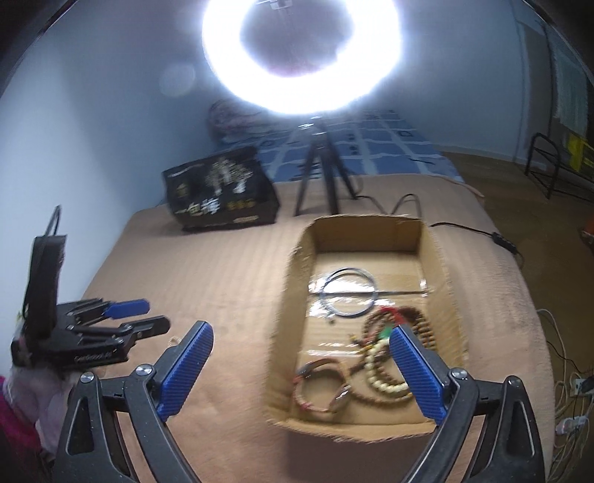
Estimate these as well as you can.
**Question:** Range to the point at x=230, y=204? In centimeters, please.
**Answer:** Roughly 42 cm.

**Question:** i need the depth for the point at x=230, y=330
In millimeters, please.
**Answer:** It's roughly 289 mm from the lens.

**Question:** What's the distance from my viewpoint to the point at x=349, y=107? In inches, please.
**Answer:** Its depth is about 37 in.

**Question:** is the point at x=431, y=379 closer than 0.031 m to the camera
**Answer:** nope

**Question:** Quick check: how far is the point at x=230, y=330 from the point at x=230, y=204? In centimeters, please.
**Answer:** Estimated: 24 cm.

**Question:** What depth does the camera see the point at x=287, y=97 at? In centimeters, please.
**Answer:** 26 cm or so.

